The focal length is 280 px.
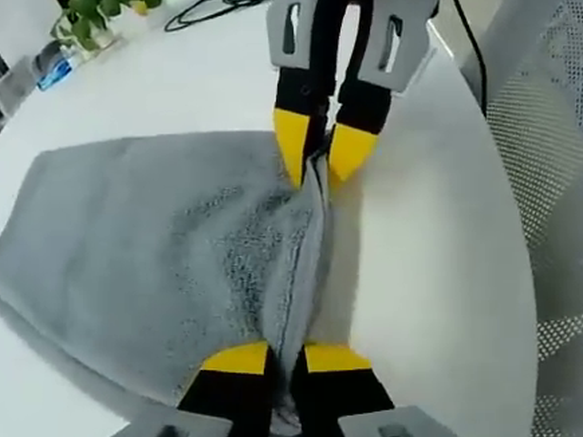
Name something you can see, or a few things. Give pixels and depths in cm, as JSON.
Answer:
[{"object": "grey towel", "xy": [146, 250], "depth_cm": 15.3}]

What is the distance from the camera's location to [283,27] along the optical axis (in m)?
0.118

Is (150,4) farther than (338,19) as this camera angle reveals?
Yes

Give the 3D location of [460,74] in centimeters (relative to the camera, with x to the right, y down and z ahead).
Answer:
(16.2, -13.8, 21.2)

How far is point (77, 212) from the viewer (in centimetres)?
18.2

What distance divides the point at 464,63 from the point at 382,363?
280mm

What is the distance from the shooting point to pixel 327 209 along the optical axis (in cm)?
14.9

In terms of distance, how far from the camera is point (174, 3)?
1.969 ft

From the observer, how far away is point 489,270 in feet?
0.411

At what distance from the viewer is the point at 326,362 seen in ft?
0.288

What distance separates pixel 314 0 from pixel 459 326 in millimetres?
172

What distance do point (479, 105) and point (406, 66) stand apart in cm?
15.2

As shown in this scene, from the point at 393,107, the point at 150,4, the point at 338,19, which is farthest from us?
the point at 150,4

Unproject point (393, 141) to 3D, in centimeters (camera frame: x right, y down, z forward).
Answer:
(6.9, -5.3, 18.1)

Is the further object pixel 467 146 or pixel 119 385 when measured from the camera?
pixel 467 146

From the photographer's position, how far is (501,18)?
15.6 cm

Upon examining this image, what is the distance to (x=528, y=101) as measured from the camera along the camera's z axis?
0.152 metres

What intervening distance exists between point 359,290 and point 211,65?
0.294m
